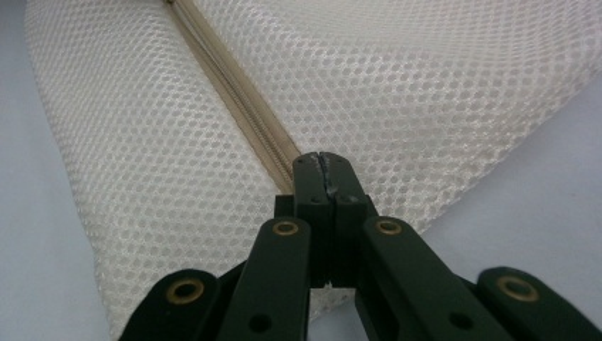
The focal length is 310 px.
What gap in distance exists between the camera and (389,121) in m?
0.104

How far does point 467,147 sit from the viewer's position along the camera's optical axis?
0.318 ft

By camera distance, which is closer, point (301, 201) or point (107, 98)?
point (301, 201)

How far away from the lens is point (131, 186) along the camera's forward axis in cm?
11.3

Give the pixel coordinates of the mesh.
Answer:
[426,78]

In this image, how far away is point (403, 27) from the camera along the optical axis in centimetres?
13.9

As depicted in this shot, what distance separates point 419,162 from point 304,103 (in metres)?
0.049

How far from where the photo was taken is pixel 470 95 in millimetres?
99

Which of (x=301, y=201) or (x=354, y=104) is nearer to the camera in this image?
(x=301, y=201)

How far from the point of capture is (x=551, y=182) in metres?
0.107

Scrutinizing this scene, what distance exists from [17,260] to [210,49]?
127mm

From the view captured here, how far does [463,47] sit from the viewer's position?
115 mm

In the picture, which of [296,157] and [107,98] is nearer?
[296,157]

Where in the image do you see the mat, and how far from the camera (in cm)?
(524, 192), 10.7 cm

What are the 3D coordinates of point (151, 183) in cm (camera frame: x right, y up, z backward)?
(-5.4, -0.5, -11.2)

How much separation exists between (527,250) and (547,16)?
0.298 ft

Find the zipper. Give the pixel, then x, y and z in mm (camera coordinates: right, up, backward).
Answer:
(234, 78), at (-29, 42, -140)

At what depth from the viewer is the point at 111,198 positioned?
0.112 meters

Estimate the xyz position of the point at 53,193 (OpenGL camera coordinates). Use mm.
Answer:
(-116, -11, -144)

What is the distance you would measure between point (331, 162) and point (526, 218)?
69 millimetres
